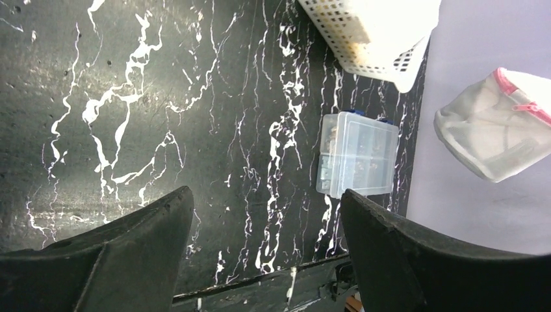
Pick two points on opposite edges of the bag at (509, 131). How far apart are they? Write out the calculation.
Actual size ≈ 14.3 cm
Edges: (478, 82), (530, 165)
Apparent size = √((530 - 478)² + (165 - 82)²) = 98 px
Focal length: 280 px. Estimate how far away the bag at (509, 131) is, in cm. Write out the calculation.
Distance = focal length × actual size / apparent size = 280 × 14.3 / 98 = 40.9 cm
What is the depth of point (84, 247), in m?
0.07
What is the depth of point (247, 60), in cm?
34.3
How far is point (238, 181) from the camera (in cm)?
35.2
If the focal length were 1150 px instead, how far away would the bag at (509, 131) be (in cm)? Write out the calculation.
Distance = focal length × actual size / apparent size = 1150 × 14.3 / 98 = 167.8 cm
